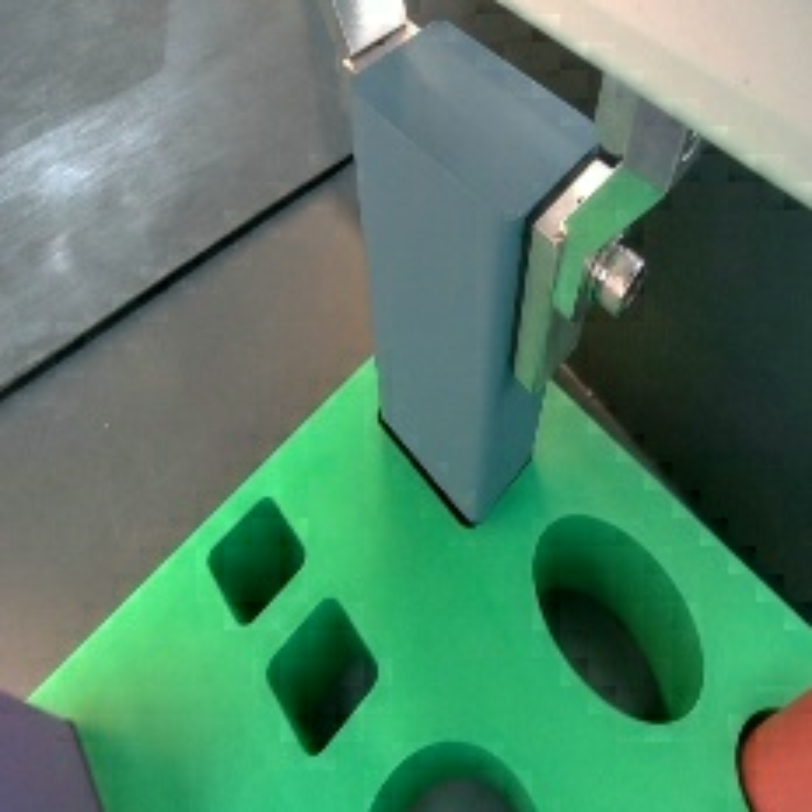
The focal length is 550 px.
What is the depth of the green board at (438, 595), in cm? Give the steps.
Actual size ≈ 20.5 cm
Opposite edges: (134, 595), (775, 595)
Apparent size = 775 - 134 = 641 px
Distance = focal length · actual size / apparent size = 550 · 20.5 / 641 = 17.6 cm
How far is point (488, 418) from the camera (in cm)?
14.7
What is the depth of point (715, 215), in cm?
19.6
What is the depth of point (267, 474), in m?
0.199
